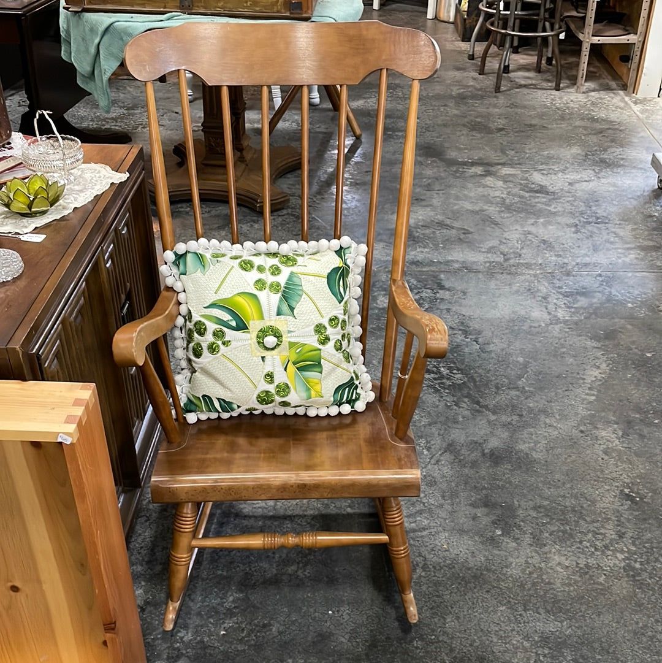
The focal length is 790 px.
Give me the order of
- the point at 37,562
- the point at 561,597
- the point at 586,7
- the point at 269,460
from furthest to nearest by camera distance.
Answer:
the point at 586,7 → the point at 561,597 → the point at 269,460 → the point at 37,562

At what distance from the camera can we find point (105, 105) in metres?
3.03

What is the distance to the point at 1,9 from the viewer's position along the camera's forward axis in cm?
318

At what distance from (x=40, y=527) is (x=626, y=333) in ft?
6.59

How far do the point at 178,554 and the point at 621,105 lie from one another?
13.4ft

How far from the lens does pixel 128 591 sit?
1.29 m

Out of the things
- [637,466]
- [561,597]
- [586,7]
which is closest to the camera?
[561,597]

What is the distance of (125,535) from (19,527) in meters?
0.68

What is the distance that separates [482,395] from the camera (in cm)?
226

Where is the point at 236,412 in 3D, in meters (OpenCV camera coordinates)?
(-0.18, 0.16, 1.51)

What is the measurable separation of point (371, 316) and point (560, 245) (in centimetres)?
97

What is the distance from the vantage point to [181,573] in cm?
153

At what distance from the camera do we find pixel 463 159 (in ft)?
12.7

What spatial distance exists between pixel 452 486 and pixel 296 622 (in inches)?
21.5

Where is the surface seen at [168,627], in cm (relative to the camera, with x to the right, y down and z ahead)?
(-32, 58, 155)

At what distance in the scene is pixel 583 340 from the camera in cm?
251

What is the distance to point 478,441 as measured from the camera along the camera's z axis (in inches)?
82.1

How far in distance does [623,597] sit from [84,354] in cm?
120

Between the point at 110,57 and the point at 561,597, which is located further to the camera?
the point at 110,57

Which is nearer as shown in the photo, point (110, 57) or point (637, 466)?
point (637, 466)

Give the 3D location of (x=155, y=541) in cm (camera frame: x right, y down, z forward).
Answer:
(-39, 47, 177)

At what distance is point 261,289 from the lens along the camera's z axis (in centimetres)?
146
